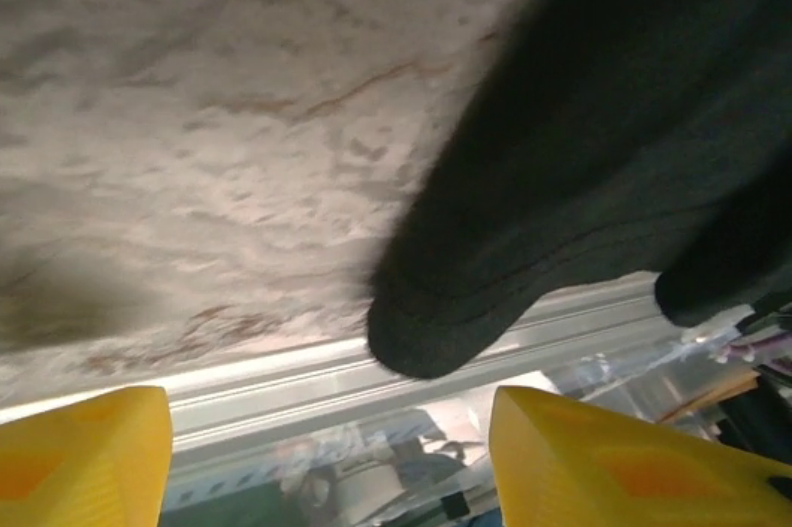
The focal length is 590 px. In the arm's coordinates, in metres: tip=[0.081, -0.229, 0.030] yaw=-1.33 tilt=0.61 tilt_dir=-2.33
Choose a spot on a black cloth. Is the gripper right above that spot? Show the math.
Black cloth: at (620, 145)
Going straight down, the gripper lands at: (282, 292)
Error right in the picture ≈ 0.048 m
Error up in the picture ≈ 0.035 m
Picture right, in the arm's axes = (cos(yaw), sin(yaw)) = (cos(-1.33), sin(-1.33)) = (0.238, -0.971)
Picture up, in the arm's axes = (-sin(yaw), cos(yaw)) = (0.971, 0.238)
Move = error right · picture right + error up · picture up = 0.048 · (0.238, -0.971) + 0.035 · (0.971, 0.238) = (0.045, -0.038) m
Goal = tip + move = (0.081, -0.229) + (0.045, -0.038) = (0.126, -0.267) m
Distance to move = √(0.045² + (-0.038)²) = 0.059 m
Lined up (within 0.02 m)? 0.059 ≥ 0.02, so no
